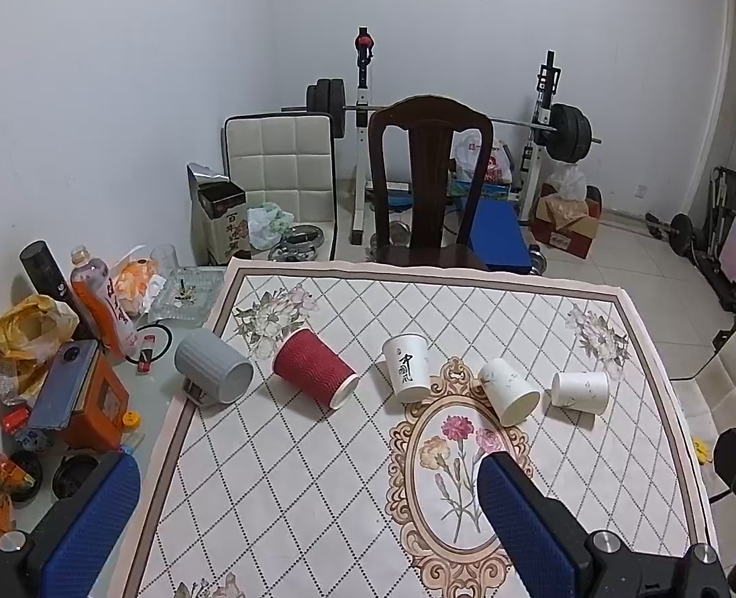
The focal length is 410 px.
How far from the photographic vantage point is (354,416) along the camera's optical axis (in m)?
0.589

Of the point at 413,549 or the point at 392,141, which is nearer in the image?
the point at 413,549

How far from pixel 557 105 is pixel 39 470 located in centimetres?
249.4

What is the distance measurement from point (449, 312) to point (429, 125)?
771 millimetres

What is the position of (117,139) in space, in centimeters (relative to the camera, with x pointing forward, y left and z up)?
(73.7, 53.4, 37.0)

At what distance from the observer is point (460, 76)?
2.062 metres

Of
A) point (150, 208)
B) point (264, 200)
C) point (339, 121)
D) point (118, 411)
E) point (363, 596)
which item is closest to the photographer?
point (363, 596)

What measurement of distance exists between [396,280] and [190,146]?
2.613 feet

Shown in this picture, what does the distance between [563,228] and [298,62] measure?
173.2cm

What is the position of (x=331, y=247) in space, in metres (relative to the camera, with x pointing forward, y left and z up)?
(1.435, 0.124, 0.180)

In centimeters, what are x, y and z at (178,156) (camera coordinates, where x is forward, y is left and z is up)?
(105.3, 53.0, 42.5)

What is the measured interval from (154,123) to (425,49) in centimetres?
166.2

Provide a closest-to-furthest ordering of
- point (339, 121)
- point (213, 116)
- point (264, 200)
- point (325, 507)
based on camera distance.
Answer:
point (325, 507)
point (213, 116)
point (264, 200)
point (339, 121)

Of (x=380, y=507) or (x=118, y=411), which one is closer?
(x=380, y=507)

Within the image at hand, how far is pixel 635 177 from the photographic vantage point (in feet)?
7.891

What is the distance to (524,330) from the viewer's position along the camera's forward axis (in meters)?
0.737

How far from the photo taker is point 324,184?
147.4cm

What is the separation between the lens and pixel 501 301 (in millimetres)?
793

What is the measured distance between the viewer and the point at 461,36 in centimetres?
190.4

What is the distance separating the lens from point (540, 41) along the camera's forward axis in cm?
188.4

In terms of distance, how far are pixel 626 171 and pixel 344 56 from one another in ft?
6.582

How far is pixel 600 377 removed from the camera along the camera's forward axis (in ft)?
1.891
